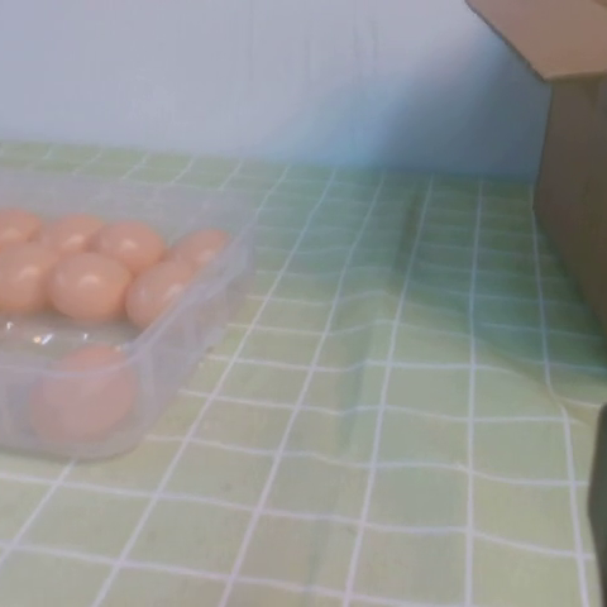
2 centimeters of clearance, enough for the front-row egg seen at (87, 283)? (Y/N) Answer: N
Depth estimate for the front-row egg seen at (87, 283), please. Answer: 42.9 centimeters
